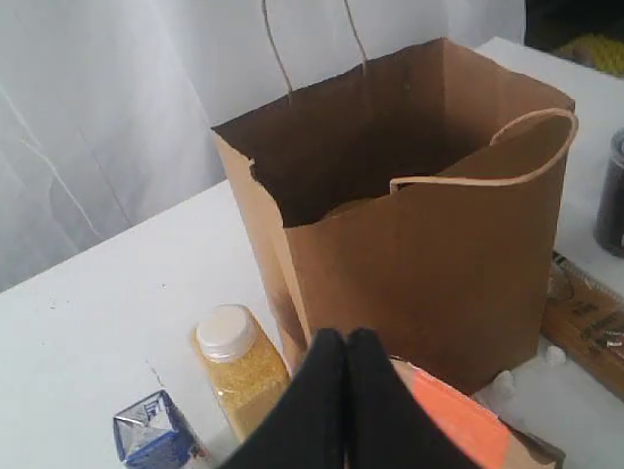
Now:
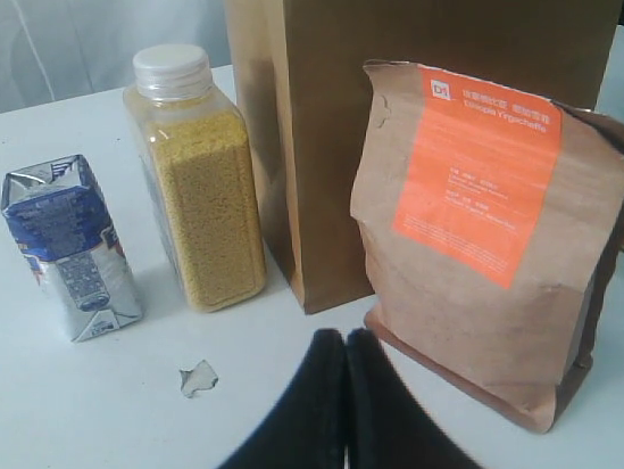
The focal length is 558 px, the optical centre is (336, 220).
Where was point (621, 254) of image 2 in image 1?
[585, 372]
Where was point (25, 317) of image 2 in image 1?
out of view
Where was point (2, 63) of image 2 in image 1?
[43, 208]
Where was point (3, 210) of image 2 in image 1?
[123, 460]
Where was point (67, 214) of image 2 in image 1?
[166, 452]
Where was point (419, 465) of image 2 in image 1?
on the gripper
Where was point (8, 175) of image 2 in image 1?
[115, 419]
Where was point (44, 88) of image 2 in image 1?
[82, 219]
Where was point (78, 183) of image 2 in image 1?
[170, 426]
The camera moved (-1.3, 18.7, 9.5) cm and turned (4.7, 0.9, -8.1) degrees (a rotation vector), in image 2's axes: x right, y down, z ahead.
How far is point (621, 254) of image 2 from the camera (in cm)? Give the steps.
Same point in image 1: (585, 372)
Lens distortion: small
With the camera's turn undone = (585, 372) rotated by (-4.7, -0.9, 8.1) degrees = (554, 455)
Shift in y = 455 - 254 = 201 px
Pixels from centre = 455 - 220 = 235 px
Depth = (focal length × move down - pixels from centre × move ahead) / shift = (558 × 18.7 - 235 × 9.5) / 201 = (10434.6 - 2232.5) / 201 = 8202.1 / 201 = 40.8 cm
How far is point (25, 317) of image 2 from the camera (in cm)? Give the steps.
Same point in image 1: out of view, so can't triangulate
Depth by eye ≈ 37.1 cm
